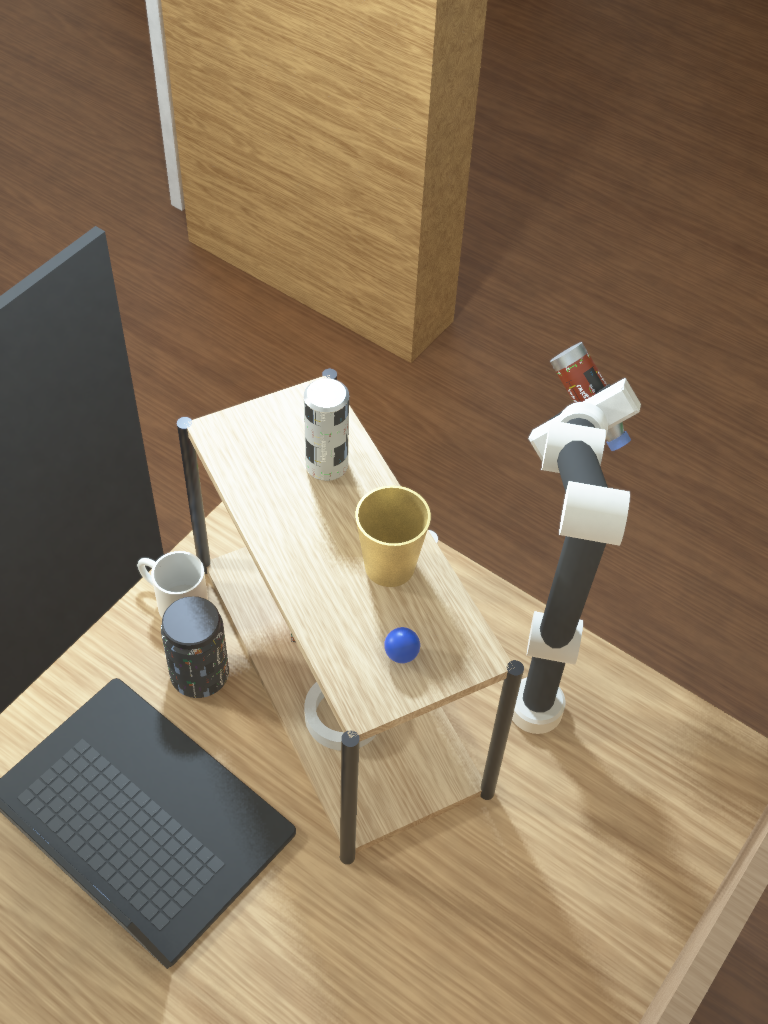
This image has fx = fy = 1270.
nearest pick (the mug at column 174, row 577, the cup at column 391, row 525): The cup.
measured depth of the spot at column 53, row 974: 1.51 metres.
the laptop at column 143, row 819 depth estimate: 1.62 metres.
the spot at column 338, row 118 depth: 2.60 metres.
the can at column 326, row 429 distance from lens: 1.48 metres.
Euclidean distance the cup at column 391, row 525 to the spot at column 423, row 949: 0.52 metres.
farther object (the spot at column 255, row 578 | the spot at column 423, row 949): The spot at column 255, row 578.
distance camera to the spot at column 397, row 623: 1.44 metres.
